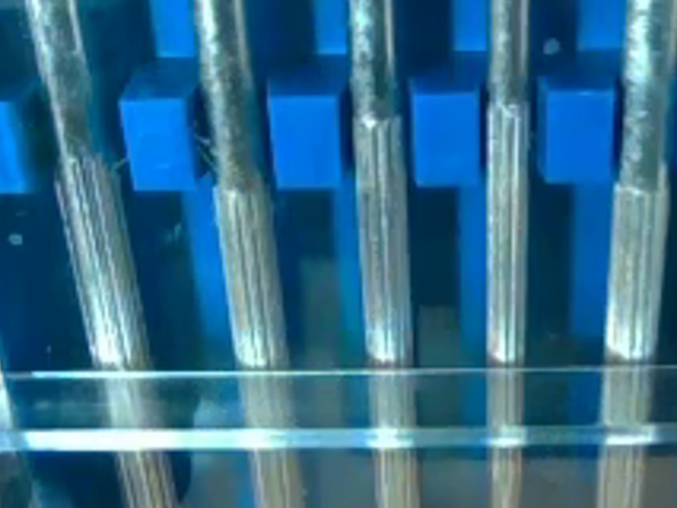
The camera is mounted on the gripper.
What is the distance between the camera and point [125, 350]? -> Depth: 80 millimeters.
Please report the distance between the lens and point [27, 87]. -> 72 millimeters.
How much distance separates the camera from point [398, 341]? -> The depth is 78 millimeters.
How far is point [510, 357] from me, looking through this camera? -> Depth: 78 millimeters.
how far away is point [608, 347] from the camera in this shot -> It's about 77 millimeters away.
